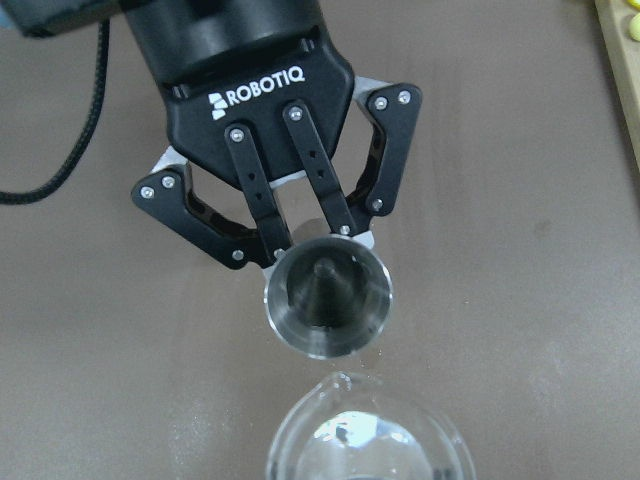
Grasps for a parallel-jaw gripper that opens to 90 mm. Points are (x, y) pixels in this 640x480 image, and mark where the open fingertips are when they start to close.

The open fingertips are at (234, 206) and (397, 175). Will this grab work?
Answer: No

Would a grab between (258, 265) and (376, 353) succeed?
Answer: Yes

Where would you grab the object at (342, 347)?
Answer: [[244, 304], [412, 284]]

